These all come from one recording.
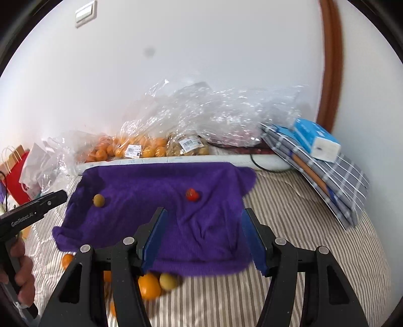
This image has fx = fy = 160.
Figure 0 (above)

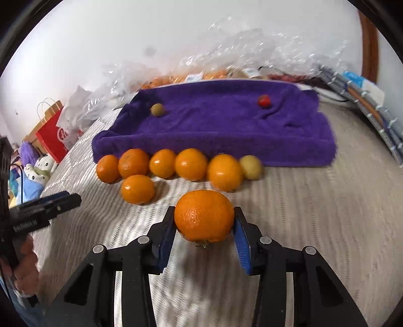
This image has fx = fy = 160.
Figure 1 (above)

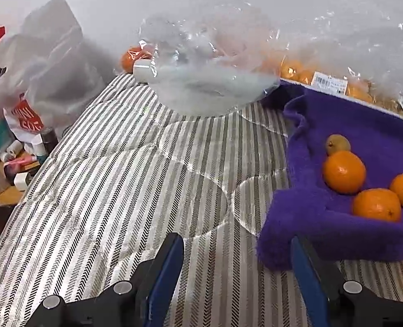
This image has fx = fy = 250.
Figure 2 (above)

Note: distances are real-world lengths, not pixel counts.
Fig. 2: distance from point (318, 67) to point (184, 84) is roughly 0.282m
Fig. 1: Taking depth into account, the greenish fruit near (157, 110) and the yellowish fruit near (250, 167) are 0.213m apart.
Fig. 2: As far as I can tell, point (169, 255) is 0.099m from the camera.
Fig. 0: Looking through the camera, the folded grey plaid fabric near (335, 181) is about 0.214m away.
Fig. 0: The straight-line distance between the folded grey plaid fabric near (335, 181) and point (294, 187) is 0.101m.
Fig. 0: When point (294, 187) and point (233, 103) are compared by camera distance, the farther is point (233, 103).
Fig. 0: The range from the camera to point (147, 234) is 0.079m.
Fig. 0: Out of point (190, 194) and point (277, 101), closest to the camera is point (190, 194).
